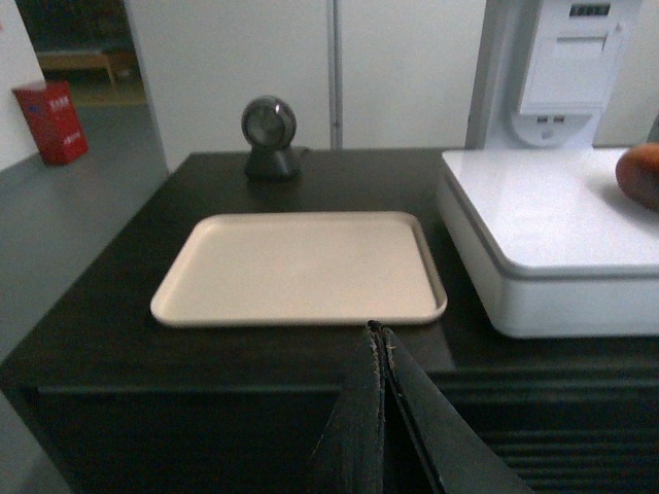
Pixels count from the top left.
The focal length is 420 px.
closer: the spot at (x=494, y=103) or the spot at (x=604, y=196) - the spot at (x=604, y=196)
closer: the spot at (x=371, y=371) or the spot at (x=104, y=275) - the spot at (x=371, y=371)
closer: the spot at (x=129, y=270) or the spot at (x=608, y=357) - the spot at (x=608, y=357)
lens-to-spot at (x=27, y=361) distance - 15.0 inches
